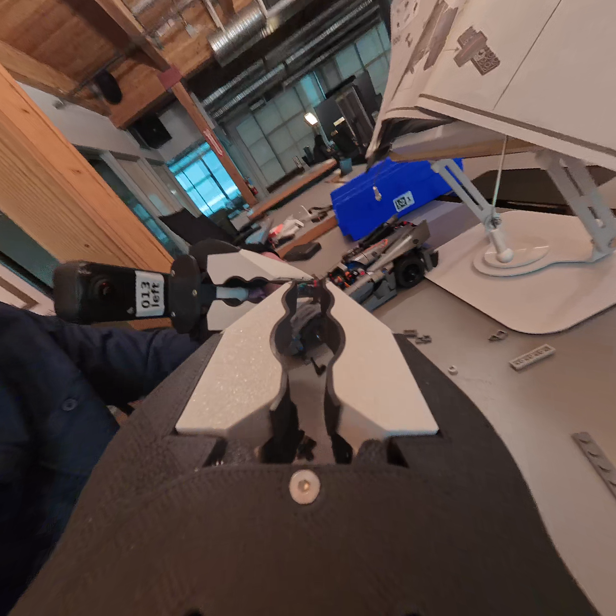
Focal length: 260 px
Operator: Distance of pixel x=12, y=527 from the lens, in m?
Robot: 0.250 m
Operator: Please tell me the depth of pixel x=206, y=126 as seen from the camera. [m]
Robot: 4.337 m
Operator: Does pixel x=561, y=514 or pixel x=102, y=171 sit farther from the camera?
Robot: Pixel x=102, y=171
